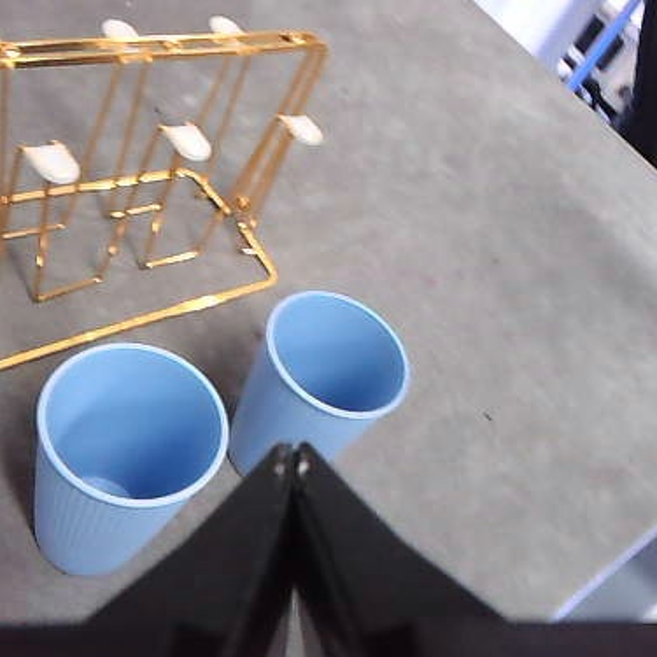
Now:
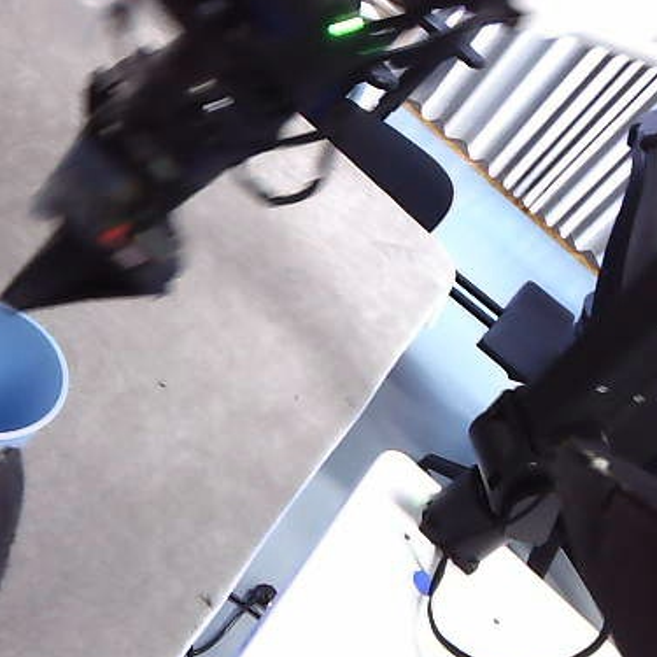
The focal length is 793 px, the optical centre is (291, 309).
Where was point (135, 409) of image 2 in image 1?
[460, 434]
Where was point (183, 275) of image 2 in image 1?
[520, 317]
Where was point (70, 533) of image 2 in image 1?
hidden
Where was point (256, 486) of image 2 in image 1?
[577, 538]
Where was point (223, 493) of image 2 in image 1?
[541, 535]
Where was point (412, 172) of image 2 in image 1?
out of view
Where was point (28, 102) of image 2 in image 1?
[394, 149]
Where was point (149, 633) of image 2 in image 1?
hidden
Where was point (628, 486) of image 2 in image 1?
on the gripper
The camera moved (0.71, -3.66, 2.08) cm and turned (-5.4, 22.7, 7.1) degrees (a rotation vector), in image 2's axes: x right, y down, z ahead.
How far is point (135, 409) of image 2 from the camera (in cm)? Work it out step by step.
Match in image 1: (460, 434)
Lens distortion: small
Corrected for the turn = (460, 434) rotated by (5.4, -22.7, -7.1) degrees = (151, 355)
Disparity in y = 355 - 409 = -54 px
Pixels from centre = 355 - 309 = 46 px
Depth = (focal length * move down - pixels from centre * move ahead) / disparity = (793 * (-3.66) - 46 * 2.08) / (-54) = (-2902.38 - 95.68) / (-54) = -2998.06 / (-54) = 55.5 cm
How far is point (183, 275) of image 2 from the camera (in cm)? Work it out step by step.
Match in image 1: (520, 317)
Lens distortion: small
Corrected for the turn = (520, 317) rotated by (5.4, -22.7, -7.1) degrees = (195, 234)
Disparity in y = 234 - 275 = -41 px
Pixels from centre = 234 - 309 = -75 px
Depth = (focal length * move down - pixels from centre * move ahead) / disparity = (793 * (-3.66) - (-75) * 2.08) / (-41) = (-2902.38 - (-156)) / (-41) = -2746.38 / (-41) = 67.0 cm
